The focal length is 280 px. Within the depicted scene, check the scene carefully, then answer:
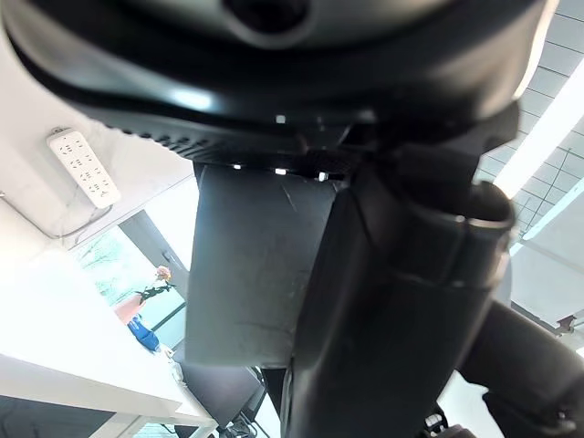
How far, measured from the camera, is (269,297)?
0.083 metres

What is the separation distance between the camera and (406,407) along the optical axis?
0.202ft

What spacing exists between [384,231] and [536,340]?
0.119 m

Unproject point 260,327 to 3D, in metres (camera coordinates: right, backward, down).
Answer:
(-0.014, -0.084, 0.029)

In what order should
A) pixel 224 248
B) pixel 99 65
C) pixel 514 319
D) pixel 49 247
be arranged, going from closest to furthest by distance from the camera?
pixel 99 65
pixel 224 248
pixel 514 319
pixel 49 247

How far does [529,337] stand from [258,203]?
12.7 centimetres

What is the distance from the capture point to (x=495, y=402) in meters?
0.125

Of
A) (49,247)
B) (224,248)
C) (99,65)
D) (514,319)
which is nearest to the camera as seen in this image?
(99,65)

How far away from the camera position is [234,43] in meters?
0.043

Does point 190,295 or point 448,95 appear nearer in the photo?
point 448,95

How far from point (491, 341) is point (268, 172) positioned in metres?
0.115

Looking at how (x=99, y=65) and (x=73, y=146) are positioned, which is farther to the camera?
(x=73, y=146)

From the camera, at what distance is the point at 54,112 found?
0.603 meters

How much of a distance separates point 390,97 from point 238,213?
0.053 metres

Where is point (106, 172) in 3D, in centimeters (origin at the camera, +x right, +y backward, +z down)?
(-53.8, -74.4, -15.8)

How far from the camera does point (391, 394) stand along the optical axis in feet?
0.200

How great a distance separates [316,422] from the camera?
0.069 meters

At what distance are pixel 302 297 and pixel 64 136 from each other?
81.9 cm

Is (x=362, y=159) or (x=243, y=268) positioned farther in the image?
(x=243, y=268)

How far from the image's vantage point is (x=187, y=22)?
0.134ft

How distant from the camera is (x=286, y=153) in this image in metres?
0.064

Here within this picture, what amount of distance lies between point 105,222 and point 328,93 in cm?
99.9

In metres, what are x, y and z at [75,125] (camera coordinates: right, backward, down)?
(-0.542, -0.645, -0.247)
